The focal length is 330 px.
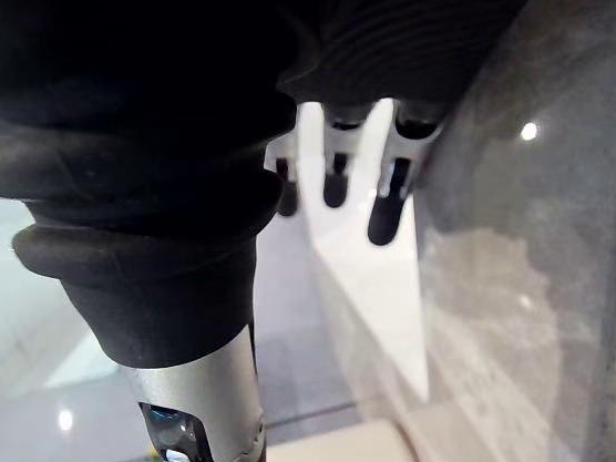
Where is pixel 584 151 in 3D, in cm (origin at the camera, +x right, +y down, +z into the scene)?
(5.9, -1.7, 7.0)

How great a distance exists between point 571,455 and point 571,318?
0.148 ft

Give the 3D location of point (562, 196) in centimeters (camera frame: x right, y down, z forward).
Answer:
(6.0, -0.8, 7.8)

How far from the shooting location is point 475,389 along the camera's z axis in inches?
5.38

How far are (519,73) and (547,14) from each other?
0.013 meters

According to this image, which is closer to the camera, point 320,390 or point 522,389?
point 522,389

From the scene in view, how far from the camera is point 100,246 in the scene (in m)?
0.050

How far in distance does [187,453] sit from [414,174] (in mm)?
114

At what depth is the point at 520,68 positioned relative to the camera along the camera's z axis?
0.265ft

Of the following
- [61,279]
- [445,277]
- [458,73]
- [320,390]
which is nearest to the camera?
[61,279]

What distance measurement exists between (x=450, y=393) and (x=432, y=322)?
0.037 metres

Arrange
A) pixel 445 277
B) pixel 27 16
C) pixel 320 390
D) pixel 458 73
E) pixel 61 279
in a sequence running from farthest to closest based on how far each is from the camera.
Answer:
pixel 320 390 > pixel 445 277 > pixel 458 73 > pixel 61 279 > pixel 27 16

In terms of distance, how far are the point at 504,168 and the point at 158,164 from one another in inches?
3.50

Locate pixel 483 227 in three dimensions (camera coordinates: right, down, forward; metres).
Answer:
(0.057, -0.001, 0.108)

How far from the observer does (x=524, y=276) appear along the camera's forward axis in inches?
3.75

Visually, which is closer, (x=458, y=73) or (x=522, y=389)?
(x=458, y=73)

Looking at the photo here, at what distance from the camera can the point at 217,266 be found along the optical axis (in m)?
0.060

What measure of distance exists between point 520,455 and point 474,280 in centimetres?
6.6

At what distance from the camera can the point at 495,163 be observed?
9.6 centimetres

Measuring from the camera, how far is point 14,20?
0.108ft

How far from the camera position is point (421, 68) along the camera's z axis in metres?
0.076

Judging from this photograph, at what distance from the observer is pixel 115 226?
5.1 centimetres

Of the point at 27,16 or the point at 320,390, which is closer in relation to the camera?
the point at 27,16
